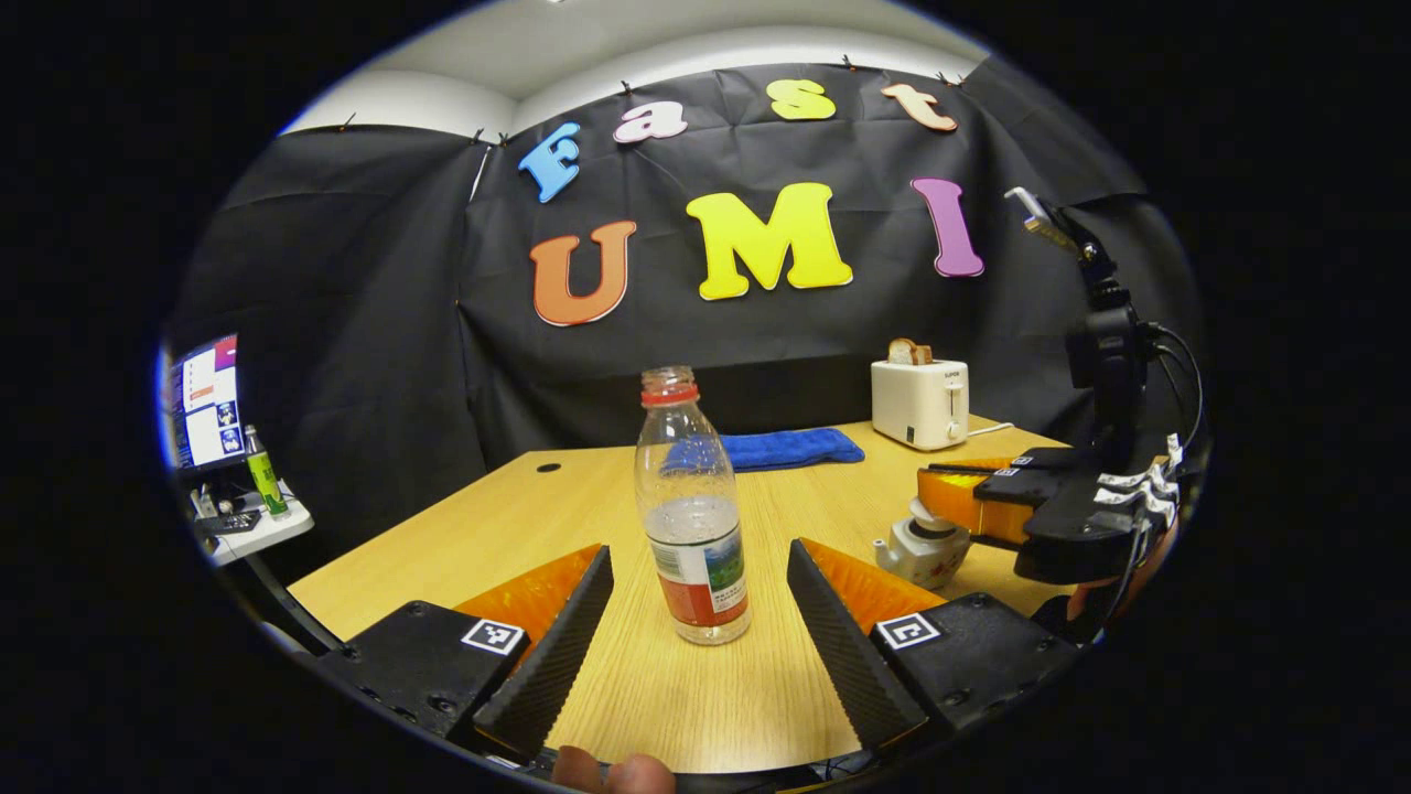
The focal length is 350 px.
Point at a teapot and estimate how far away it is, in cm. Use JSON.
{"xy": [924, 549], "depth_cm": 17.7}
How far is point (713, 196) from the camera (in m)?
0.676
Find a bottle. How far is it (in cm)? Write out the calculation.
Position in the image: (691, 510)
Endpoints: (639, 512), (737, 501)
Size in the image = sqrt((737 - 639)^2 + (512 - 501)^2) = 99 px
Physical size ≈ 5.1 cm
Depth = focal length * physical size / size in the image = 350 * 5.1 / 99 = 18.0 cm
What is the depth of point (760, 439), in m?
0.628
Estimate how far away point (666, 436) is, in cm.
16.6
